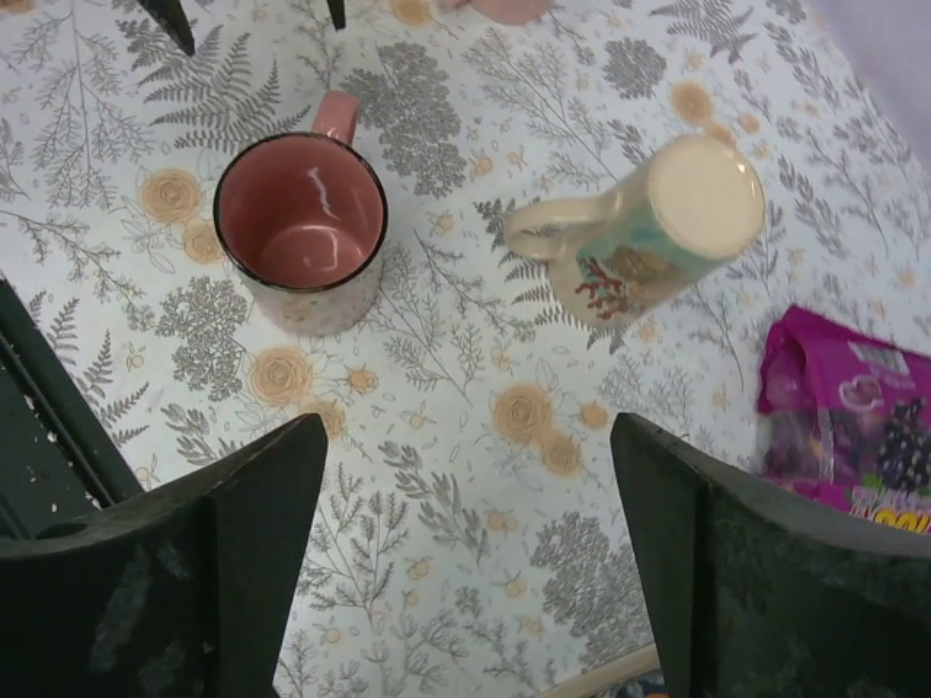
Prompt: Would the mug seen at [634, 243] mostly fit inside a crop of the image's left half?
Response: no

Prompt: If the goal is to get the mug farther from the photo's vertical midline, should I tap its left or right side?
Response: left

